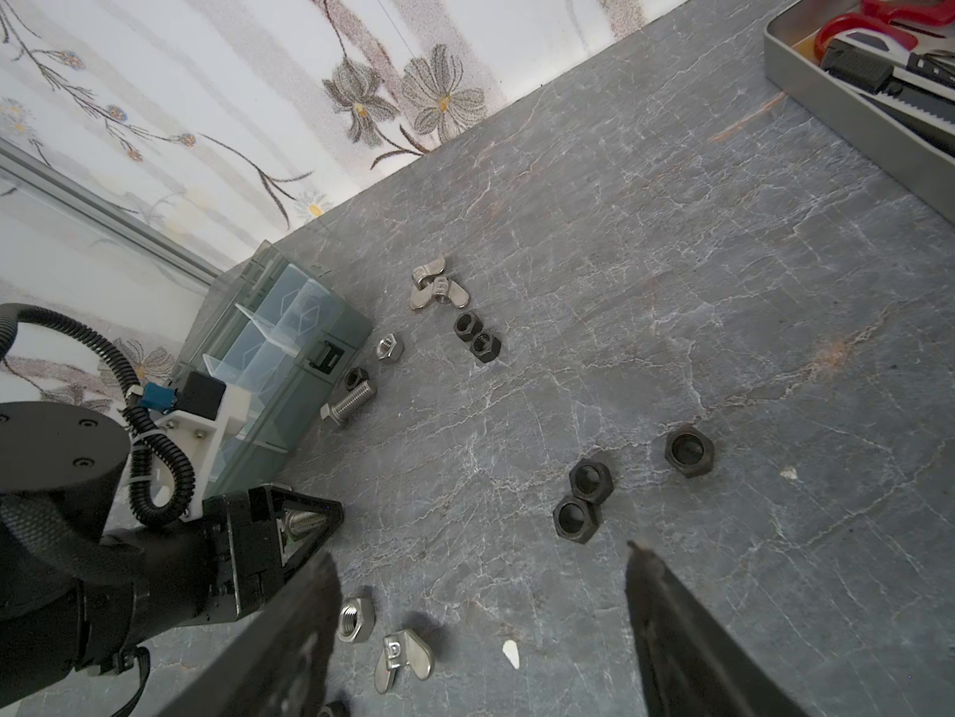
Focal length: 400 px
1. Is it true that the black nut @ (690, 452) is closer to the camera than the stored silver screw @ (340, 411)?
yes
2. Would moving the gripper left in the camera's view bring it closer to the stored silver screw @ (340, 411)?
yes
3. Moving straight from the camera at a steady speed, which of the black nut @ (690, 452) or the stored silver screw @ (340, 411) would be reached later?
the stored silver screw
4. Going from the top of the image toward the bottom, which do you get to later: the bright hex nut @ (356, 616) or the stored silver screw @ (340, 411)?
the bright hex nut
5. Which side, left or right, should the arm veer to deliberately nudge the black nut @ (690, 452)?
right
6. Which way should the gripper move sideways to back away from the bright hex nut @ (356, 616), right or left, from the camera's view?
right
